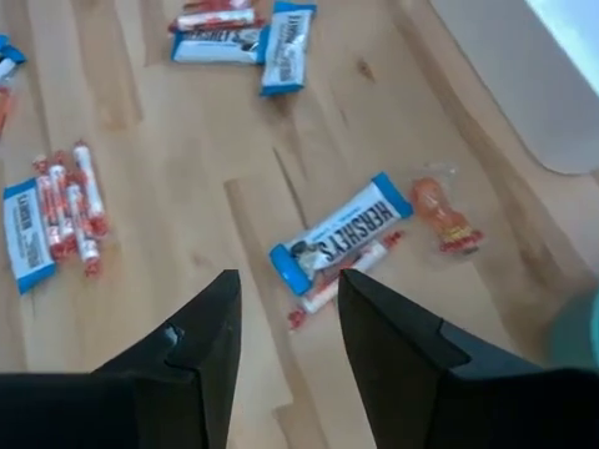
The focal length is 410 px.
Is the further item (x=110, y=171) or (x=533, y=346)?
(x=110, y=171)

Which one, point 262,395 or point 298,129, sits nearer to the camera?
point 262,395

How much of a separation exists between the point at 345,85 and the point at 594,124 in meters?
0.15

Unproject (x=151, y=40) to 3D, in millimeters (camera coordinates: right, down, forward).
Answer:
(-128, -159, 339)

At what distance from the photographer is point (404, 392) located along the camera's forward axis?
0.241 feet

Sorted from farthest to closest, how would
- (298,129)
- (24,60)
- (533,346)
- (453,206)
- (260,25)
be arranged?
(24,60)
(260,25)
(298,129)
(453,206)
(533,346)

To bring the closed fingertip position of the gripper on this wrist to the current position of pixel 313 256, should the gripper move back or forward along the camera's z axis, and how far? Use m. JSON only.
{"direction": "forward", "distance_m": 0.150}

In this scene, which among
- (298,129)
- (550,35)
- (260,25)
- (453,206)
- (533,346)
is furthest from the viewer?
(260,25)

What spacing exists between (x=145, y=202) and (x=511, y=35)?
25.7cm

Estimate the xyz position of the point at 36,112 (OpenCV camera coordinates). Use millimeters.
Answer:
(-231, -98, 335)

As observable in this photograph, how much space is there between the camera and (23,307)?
28.6 centimetres

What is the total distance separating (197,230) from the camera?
11.26 inches

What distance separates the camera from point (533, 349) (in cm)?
24.1

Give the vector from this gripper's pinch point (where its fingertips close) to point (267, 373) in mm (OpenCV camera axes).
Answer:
(-20, 75, 144)

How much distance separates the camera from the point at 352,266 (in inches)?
10.10

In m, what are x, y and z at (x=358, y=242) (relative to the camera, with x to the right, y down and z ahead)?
(0.037, 0.011, 0.262)

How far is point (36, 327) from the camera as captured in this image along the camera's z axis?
0.919 feet

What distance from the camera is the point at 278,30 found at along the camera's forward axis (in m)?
0.31

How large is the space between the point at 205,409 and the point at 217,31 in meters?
0.32

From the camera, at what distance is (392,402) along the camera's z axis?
0.08m

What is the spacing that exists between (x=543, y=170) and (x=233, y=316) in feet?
0.84

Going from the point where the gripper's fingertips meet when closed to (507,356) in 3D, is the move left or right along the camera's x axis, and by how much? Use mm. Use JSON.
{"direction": "right", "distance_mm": 33}

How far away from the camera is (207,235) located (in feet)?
0.93

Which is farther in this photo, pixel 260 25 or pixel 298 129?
pixel 260 25

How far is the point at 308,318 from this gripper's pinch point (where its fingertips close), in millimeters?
156

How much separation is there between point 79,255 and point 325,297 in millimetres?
182

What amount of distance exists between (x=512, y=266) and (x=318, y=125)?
0.507 ft
